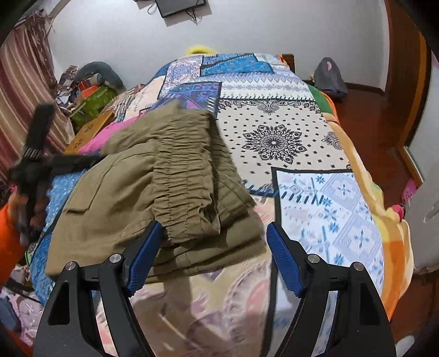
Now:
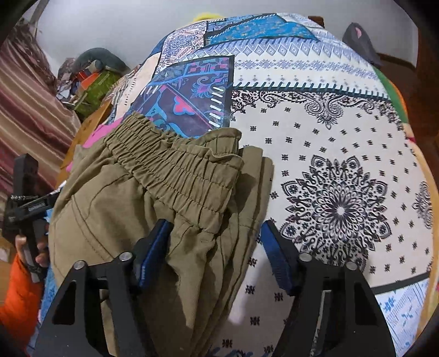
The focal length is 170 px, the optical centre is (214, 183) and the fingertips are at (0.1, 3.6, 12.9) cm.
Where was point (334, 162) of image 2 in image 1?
[270, 127]
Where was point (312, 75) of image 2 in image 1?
[264, 92]
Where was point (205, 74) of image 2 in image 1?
[205, 90]
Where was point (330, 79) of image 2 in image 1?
[274, 93]
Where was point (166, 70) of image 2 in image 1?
[180, 87]
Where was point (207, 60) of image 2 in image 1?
[206, 83]
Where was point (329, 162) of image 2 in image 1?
[267, 127]
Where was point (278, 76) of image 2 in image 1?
[245, 93]
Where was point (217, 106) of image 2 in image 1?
[211, 106]
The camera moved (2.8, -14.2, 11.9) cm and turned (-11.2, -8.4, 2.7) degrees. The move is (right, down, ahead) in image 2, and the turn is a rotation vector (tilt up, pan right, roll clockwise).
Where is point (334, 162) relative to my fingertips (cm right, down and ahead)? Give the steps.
Match in image 1: (270, 127)
Lens distortion: too large to triangulate
Depth ≈ 12.4 cm
Right of the camera ≈ 10.8 cm
Down from the camera ≈ -1.9 cm
Offset = (right, down, depth) − fingertips = (10.8, -1.9, 12.4) − (0.1, 3.6, 12.9) = (10.7, -5.5, -0.5) cm
Is that point where the fingertips would close? no
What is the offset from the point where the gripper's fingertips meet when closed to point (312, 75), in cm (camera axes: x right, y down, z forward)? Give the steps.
Match in image 1: (264, 92)
Lens distortion: too large to triangulate
Depth ≈ 15.6 cm
Right of the camera ≈ 12.4 cm
Down from the camera ≈ -13.6 cm
Offset = (right, down, depth) − fingertips = (12.4, -13.6, 15.6) − (0.1, 3.6, 12.9) = (12.3, -17.2, 2.7) cm
Is that point where the fingertips would close? no
